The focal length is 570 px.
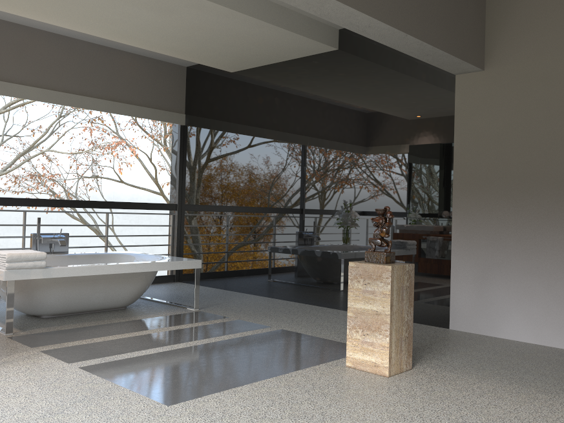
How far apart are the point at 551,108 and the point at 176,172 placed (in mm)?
8749

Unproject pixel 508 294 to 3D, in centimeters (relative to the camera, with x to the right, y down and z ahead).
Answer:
(191, 70, 489)

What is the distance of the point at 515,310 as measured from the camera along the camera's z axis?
485cm

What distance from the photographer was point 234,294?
6.91 metres

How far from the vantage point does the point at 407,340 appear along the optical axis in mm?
3768

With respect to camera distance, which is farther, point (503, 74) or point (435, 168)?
point (435, 168)

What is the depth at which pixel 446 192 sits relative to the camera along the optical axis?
528cm

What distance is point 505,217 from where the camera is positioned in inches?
193

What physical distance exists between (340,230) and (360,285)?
2342 millimetres

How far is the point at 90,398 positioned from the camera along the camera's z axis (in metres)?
3.03

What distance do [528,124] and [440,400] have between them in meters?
2.66

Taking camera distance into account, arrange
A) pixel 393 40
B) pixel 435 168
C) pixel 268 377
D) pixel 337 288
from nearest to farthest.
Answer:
pixel 268 377, pixel 393 40, pixel 435 168, pixel 337 288

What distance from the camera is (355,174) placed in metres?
5.97

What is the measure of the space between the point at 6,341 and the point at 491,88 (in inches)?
174

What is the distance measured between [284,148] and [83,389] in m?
4.05

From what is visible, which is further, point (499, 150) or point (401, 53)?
point (401, 53)

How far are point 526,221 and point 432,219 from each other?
0.85 m

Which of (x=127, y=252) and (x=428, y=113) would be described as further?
(x=127, y=252)

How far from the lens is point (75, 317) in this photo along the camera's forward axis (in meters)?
5.19

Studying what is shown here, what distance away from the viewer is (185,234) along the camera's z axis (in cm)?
787

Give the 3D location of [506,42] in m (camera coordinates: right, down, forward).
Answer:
(1.93, -1.45, 4.93)

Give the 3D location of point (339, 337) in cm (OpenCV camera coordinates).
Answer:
(47, 103, 473)

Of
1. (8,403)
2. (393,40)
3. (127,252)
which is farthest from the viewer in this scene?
(127,252)
